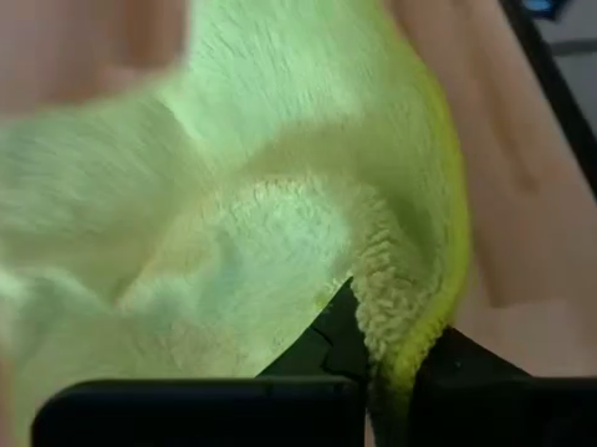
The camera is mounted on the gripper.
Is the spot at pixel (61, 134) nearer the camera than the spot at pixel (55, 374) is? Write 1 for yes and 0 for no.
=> 0
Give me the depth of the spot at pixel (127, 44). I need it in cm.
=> About 32.3 centimeters
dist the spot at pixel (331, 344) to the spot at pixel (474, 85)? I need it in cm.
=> About 28.3 centimeters
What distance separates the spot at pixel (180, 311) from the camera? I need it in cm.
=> About 22.3 centimeters
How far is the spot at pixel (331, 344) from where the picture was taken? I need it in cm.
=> About 6.7 centimeters
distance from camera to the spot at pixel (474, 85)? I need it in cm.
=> About 28.8 centimeters
